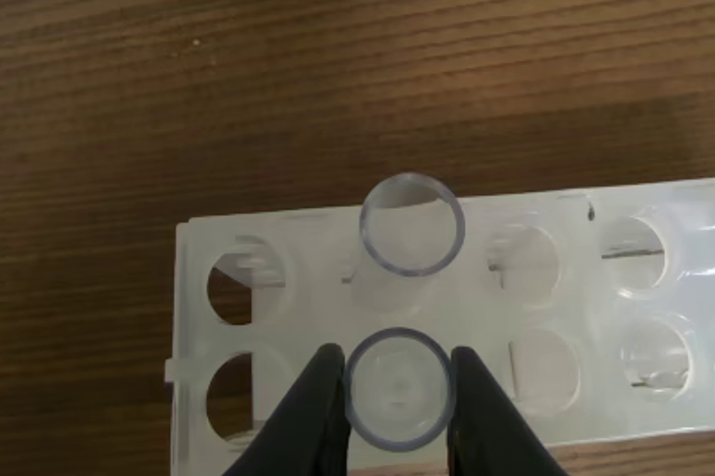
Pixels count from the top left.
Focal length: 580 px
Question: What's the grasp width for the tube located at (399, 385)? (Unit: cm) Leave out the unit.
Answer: 1.5

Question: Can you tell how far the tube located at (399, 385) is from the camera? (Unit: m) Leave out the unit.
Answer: 0.083

